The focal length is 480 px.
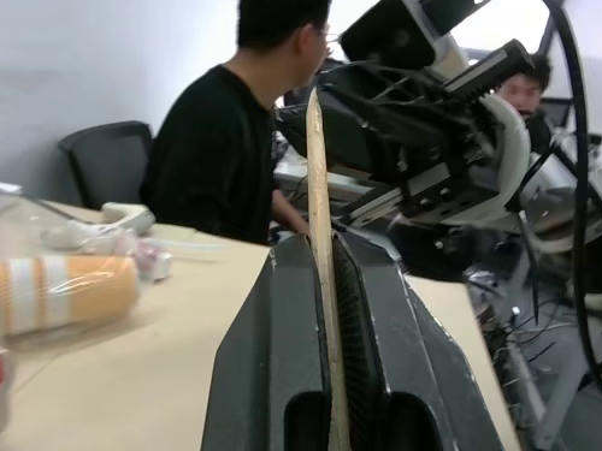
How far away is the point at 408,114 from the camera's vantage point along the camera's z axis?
0.676 ft

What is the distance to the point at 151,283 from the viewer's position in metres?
0.561

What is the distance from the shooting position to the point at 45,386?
366 millimetres

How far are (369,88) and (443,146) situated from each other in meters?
0.042

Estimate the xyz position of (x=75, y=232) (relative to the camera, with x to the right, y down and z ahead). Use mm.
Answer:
(-241, 8, 495)

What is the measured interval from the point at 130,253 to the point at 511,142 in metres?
0.380

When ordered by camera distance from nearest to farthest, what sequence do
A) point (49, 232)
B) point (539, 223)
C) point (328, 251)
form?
point (328, 251) < point (539, 223) < point (49, 232)

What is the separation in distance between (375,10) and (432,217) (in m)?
0.105

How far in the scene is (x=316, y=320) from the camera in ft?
0.223

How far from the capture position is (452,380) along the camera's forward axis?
6.3 centimetres

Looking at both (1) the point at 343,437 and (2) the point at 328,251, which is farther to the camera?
(2) the point at 328,251

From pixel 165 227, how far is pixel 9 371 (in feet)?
1.615

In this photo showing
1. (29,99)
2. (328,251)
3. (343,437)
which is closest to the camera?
(343,437)

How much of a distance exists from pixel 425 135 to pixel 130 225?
1.773ft

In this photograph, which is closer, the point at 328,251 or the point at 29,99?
the point at 328,251

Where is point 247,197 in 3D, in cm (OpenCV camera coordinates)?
(-11.1, -5.7, 96.9)

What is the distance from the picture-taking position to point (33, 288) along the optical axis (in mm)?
387

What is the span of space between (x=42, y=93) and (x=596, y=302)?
91.2 centimetres

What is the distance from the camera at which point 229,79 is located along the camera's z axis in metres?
0.931

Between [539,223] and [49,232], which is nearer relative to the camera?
[539,223]

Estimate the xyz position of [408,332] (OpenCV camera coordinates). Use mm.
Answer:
(15, 15, 67)

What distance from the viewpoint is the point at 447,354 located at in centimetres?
6.5

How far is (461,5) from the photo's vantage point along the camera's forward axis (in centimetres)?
22.4
